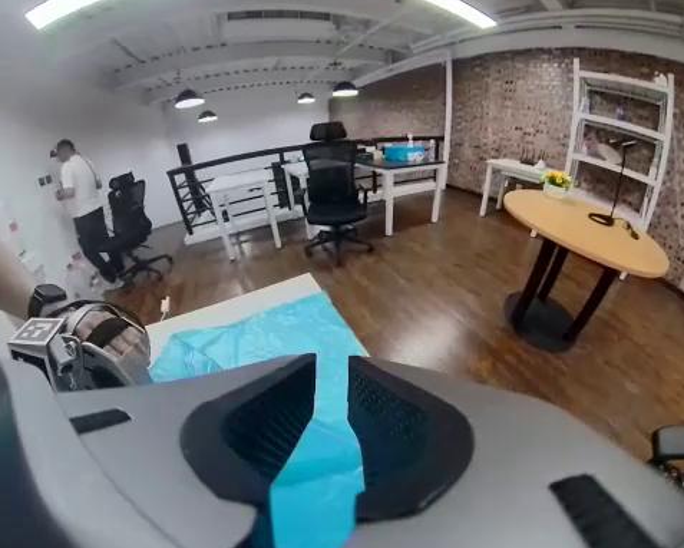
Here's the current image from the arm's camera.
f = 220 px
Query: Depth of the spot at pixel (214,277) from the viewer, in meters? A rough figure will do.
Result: 1.89
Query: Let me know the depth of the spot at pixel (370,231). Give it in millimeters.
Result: 2429
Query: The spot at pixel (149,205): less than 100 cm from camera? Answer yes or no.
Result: no
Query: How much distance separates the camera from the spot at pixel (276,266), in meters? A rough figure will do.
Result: 2.00
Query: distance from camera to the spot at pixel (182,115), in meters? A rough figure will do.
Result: 3.34
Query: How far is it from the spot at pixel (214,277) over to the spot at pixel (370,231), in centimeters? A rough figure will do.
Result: 172
